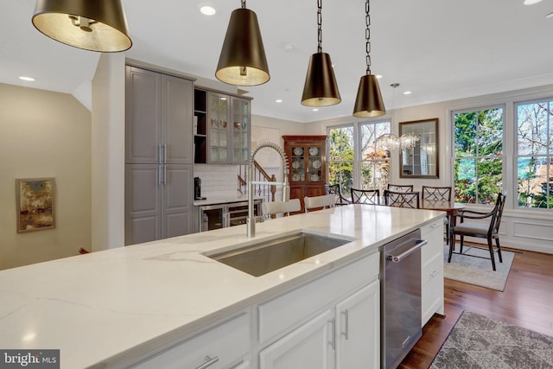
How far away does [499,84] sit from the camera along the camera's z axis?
4.46m

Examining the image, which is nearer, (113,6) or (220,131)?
(113,6)

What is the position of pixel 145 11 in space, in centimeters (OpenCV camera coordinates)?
(-117, -154, 244)

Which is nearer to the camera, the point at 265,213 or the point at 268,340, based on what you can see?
the point at 268,340

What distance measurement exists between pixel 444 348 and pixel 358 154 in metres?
4.70

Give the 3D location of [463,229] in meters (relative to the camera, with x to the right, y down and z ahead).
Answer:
(2.59, 0.62, 3.79)

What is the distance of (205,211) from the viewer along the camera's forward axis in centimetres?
384

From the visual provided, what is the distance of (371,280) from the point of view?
4.89 ft

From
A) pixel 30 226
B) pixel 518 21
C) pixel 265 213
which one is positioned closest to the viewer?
pixel 265 213

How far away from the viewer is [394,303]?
1665mm

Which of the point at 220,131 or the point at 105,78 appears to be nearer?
the point at 105,78

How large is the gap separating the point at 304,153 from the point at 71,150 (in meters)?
4.51

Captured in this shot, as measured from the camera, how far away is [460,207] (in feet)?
12.8

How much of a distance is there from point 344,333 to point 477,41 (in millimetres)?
3466

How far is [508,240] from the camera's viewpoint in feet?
15.2

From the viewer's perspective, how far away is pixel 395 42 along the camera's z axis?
10.0 feet

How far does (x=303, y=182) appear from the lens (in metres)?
6.57

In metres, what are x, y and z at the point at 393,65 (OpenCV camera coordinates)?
(1.58, -1.60, 3.69)

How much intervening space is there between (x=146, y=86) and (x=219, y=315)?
3.26m

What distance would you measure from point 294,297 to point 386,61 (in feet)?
11.6

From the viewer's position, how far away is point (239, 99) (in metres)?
4.36

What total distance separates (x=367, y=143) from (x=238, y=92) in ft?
10.1

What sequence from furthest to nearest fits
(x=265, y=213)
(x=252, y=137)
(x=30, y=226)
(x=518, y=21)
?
1. (x=252, y=137)
2. (x=30, y=226)
3. (x=518, y=21)
4. (x=265, y=213)
